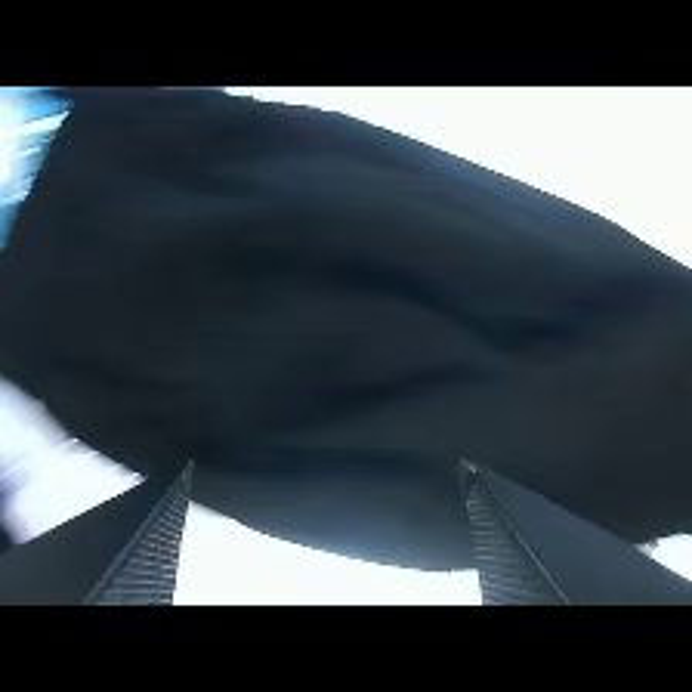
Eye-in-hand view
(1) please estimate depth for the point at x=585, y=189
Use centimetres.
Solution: 34 cm
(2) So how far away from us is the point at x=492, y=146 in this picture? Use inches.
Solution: 13 in
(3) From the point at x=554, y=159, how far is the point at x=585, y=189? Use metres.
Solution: 0.02 m
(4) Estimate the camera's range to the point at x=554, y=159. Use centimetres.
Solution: 34 cm
